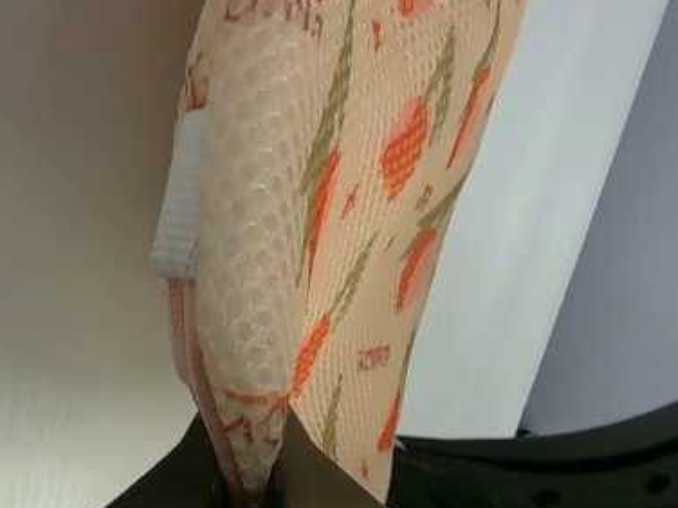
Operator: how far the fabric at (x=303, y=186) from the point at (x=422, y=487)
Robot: Around 0.176 meters, point to point.
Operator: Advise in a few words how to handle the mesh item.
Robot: Grip gently, avoid snagging the mesh
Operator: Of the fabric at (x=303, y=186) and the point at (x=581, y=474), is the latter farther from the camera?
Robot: yes
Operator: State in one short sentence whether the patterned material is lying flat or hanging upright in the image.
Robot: The patterned material extends upright from the gripper in the image.
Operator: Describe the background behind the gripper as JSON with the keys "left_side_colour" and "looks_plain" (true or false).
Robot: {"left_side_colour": "beige-grey", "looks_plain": true}
